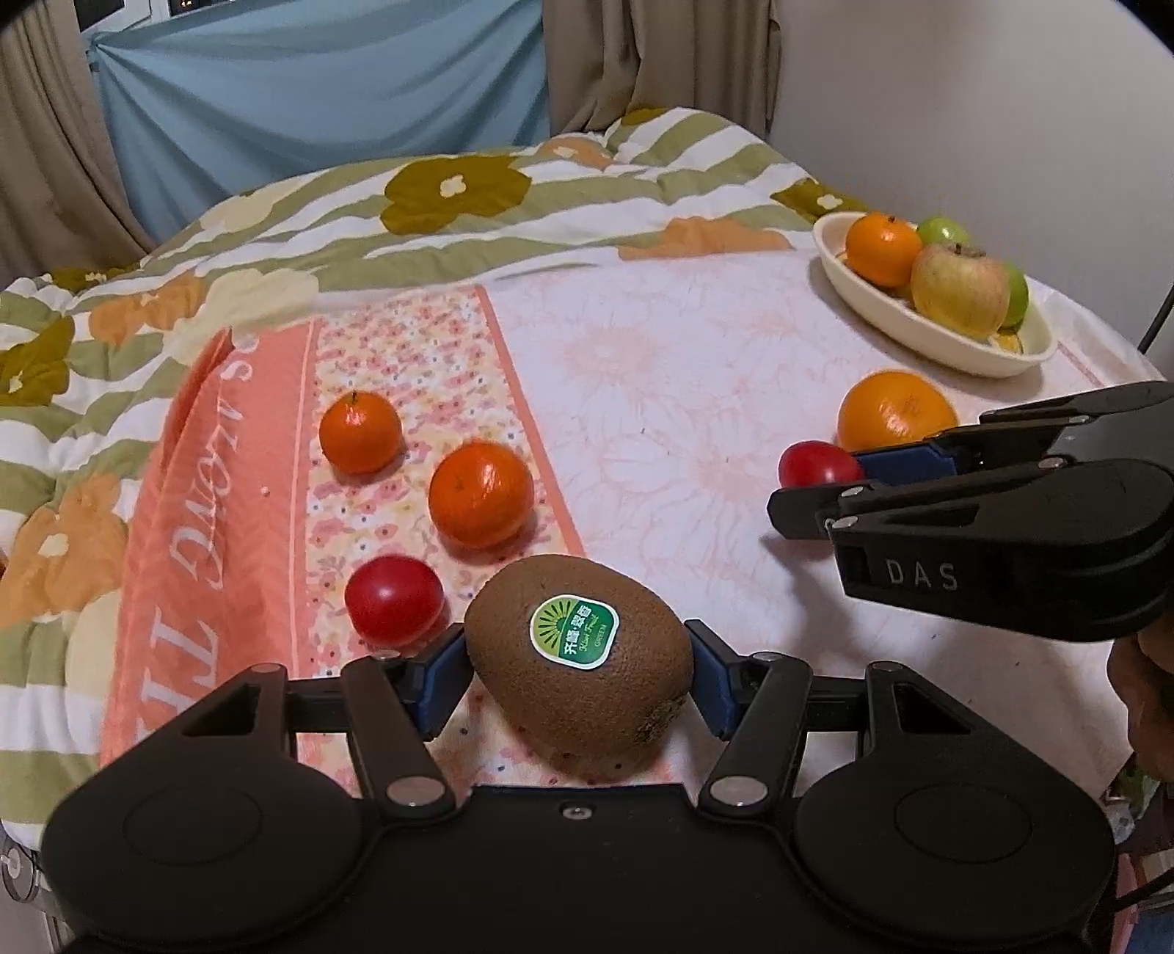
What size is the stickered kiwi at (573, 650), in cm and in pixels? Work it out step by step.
Real span ≈ 5.8 cm
Endpoints: (483, 587), (671, 719)
Span in pixels = √((671 − 483)² + (719 − 587)²) = 230 px
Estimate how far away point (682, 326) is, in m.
0.297
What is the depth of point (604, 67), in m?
0.940
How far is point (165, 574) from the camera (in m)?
0.146
